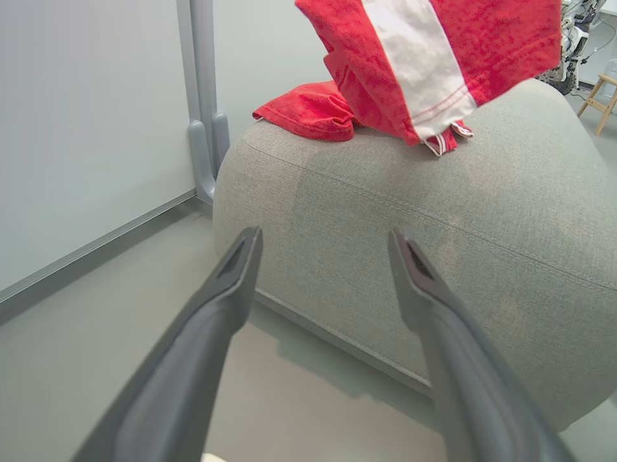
Find any seat. Give the pixel, then the depth in cm.

(432, 243), 32.1 centimeters

What's the camera's distance to the spot at pixel (130, 185)?

~58.4 centimeters

